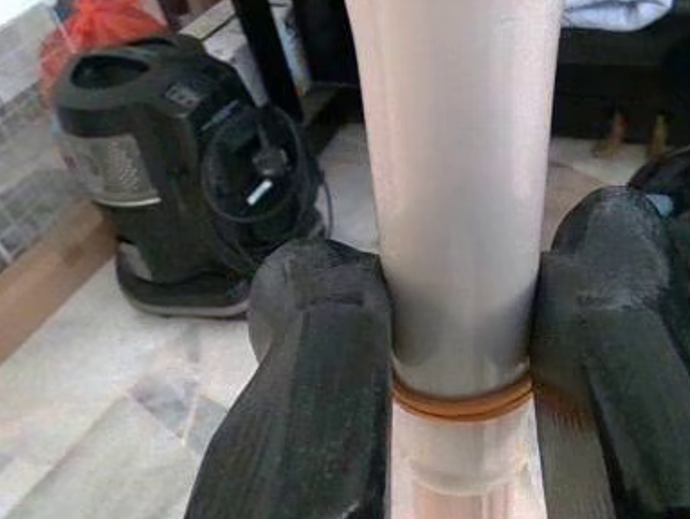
estimated depth of the surface at (422, 134) (mm) ... 77
farthest of the surface at (168, 172) and the surface at (119, 336) ... surface at (119, 336)
sensor-to-surface at (438, 460) distance (mm) ... 111
the surface at (175, 101) distance to camera (mm) ... 1042
depth at the surface at (103, 429) (mm) ... 1141
the surface at (218, 229) depth (from camera) (mm) ... 1099
